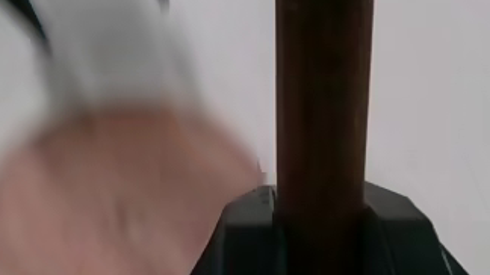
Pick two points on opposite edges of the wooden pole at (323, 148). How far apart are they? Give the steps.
Physical size ≈ 1.2 cm
Edge pixels: (277, 148), (365, 148)
Size in the image = 365 - 277 = 88 px
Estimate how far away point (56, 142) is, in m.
0.30
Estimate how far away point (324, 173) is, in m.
0.08
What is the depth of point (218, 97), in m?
0.34
